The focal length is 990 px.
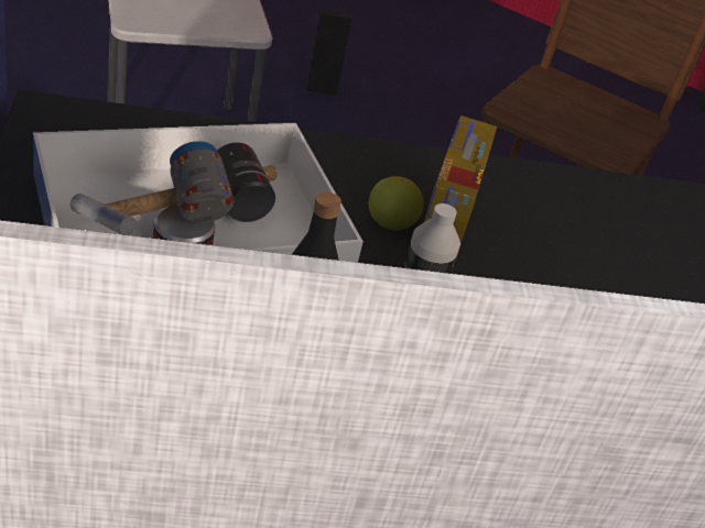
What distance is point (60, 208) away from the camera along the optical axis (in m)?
1.414

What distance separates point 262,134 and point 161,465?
0.714 m

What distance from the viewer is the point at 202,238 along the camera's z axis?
1370 mm

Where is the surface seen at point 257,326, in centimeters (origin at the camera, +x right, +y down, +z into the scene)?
(-8.2, 5.4, 85.7)

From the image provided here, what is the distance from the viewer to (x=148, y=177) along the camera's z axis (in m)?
1.510

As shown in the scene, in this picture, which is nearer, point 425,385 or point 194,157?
point 425,385

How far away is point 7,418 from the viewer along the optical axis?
3.011 feet

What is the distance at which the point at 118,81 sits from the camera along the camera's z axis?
2.738 metres

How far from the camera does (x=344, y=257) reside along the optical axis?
4.517 ft

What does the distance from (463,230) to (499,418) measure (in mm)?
480

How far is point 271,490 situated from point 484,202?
774 mm

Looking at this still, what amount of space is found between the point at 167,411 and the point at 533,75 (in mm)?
2210

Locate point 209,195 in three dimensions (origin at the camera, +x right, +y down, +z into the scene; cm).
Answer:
(-19.3, -9.3, 133.9)

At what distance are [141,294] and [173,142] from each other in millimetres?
720

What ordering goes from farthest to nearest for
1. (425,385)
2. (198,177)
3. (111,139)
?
(111,139), (198,177), (425,385)

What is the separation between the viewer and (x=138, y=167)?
59.72 inches

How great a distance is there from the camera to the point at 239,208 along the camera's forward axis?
4.732 ft

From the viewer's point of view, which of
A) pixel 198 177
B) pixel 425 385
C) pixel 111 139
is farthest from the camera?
pixel 111 139

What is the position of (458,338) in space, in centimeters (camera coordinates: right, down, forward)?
(9.4, 6.6, 87.7)

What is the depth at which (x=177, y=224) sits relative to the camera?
1.379 meters

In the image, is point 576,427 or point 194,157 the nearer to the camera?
point 576,427

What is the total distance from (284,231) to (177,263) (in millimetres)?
666
